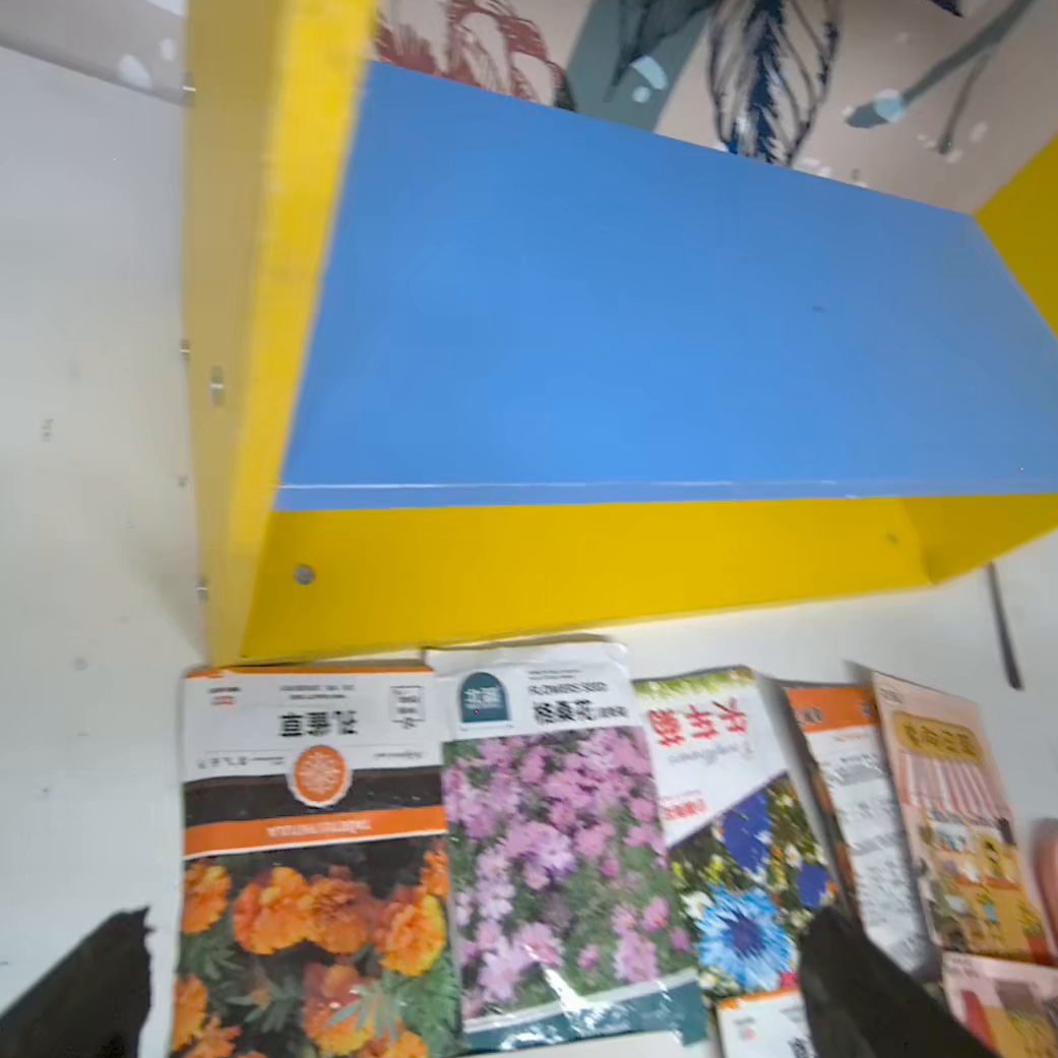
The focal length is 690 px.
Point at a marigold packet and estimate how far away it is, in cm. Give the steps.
Pixel: (315, 1015)
Edge pixels: (181, 915), (445, 927)
Size in pixels = sqrt((445 - 181)**2 + (927 - 915)**2) = 264 px
Actual size ~ 10.3 cm
Depth = focal length * actual size / size in pixels = 690 * 10.3 / 264 = 26.9 cm
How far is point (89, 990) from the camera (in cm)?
8.0
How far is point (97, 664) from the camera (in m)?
0.28
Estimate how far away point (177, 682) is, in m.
0.29
